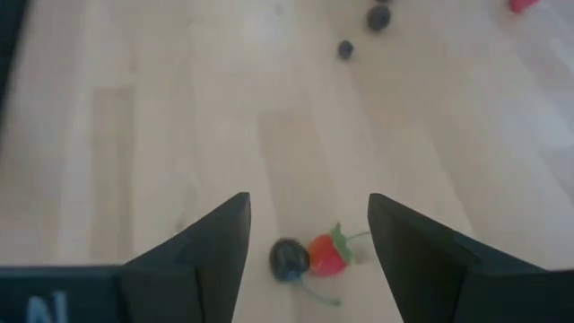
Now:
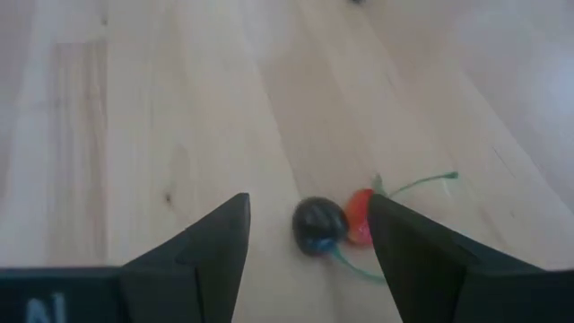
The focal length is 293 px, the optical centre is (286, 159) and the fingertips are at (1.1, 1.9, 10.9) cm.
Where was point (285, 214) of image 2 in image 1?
[266, 248]
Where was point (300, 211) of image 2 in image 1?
[276, 247]
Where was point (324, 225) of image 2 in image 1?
[292, 260]
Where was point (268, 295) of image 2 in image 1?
[249, 310]
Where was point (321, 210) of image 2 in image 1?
[290, 248]
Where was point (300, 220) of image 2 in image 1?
[275, 254]
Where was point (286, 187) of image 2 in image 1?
[269, 225]
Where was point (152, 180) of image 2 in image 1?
[168, 213]
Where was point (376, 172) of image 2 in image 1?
[337, 220]
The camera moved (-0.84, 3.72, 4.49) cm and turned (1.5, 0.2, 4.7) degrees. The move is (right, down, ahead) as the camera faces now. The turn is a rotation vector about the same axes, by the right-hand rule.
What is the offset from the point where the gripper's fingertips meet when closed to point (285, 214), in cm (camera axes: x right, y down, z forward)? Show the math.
Match in image 1: (266, 248)
Lens distortion: small
Without the rotation = (266, 248) rotated by (-1.5, -0.2, -4.7) degrees = (273, 258)
Shift in y = 258 − 214 = 44 px
Pixels from centre = 258 − 159 = 99 px
Depth = (focal length × move down − pixels from centre × move ahead) / shift = (293 × 3.72 − 99 × 4.49) / 44 = (1089.96 − 444.51) / 44 = 645.45 / 44 = 14.7 cm
Right of the camera = (x − centre x) × depth / focal length = (285 − 286) × 14.7 / 293 = -0.1 cm
Down from the camera = (y − centre y) × depth / focal length = (214 − 159) × 14.7 / 293 = 2.8 cm
Offset = (right, down, depth) − fingertips = (-0.1, 2.8, 14.7) − (1.1, 1.9, 10.9) = (-1.2, 0.9, 3.8) cm
Between the fingers? no
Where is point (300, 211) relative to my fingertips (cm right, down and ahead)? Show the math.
Match in image 1: (276, 247)
Lens distortion: small
Without the rotation = (276, 247) rotated by (-1.5, -0.2, -4.7) degrees = (283, 256)
Shift in y = 256 − 211 = 45 px
Pixels from centre = 256 − 159 = 97 px
Depth = (focal length × move down − pixels from centre × move ahead) / shift = (293 × 3.72 − 97 × 4.49) / 45 = (1089.96 − 435.53) / 45 = 654.43 / 45 = 14.5 cm
Right of the camera = (x − centre x) × depth / focal length = (300 − 286) × 14.5 / 293 = 0.7 cm
Down from the camera = (y − centre y) × depth / focal length = (211 − 159) × 14.5 / 293 = 2.6 cm
Offset = (right, down, depth) − fingertips = (0.7, 2.6, 14.5) − (1.1, 1.9, 10.9) = (-0.4, 0.7, 3.6) cm
Between the fingers? no
